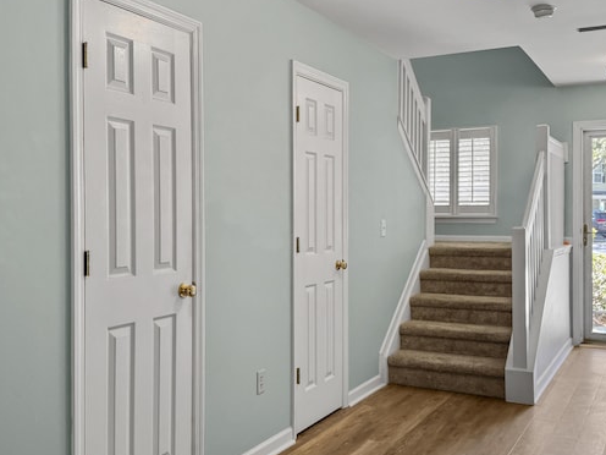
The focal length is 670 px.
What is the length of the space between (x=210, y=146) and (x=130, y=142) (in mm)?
512

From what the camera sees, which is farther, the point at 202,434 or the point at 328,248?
the point at 328,248

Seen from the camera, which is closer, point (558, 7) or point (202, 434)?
point (202, 434)

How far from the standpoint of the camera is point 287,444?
3665 mm

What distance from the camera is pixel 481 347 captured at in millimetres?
4913

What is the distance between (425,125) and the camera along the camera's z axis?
5.83 meters

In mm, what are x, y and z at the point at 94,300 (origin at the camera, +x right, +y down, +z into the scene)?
(-753, 263, 2436)

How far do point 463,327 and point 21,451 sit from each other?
3.64 meters

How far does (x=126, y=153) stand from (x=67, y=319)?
2.21ft

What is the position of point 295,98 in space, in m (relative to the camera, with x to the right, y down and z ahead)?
(-0.04, -0.72, 3.74)

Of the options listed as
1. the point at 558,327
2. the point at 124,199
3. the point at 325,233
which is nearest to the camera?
the point at 124,199

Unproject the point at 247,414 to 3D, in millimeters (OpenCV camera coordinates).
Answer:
(-279, 936, 3356)

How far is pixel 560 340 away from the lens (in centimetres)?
558

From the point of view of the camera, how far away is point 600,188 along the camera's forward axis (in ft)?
21.0

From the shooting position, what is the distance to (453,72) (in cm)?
689

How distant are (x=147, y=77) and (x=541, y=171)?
3394mm

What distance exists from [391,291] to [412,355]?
514 mm

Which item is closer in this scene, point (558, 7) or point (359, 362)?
point (558, 7)

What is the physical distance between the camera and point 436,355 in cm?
498

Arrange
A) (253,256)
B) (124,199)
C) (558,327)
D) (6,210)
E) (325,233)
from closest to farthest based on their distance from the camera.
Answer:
1. (6,210)
2. (124,199)
3. (253,256)
4. (325,233)
5. (558,327)

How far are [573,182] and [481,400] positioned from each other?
2.75 meters

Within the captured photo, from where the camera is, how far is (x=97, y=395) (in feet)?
8.06

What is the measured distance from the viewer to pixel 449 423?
404 cm
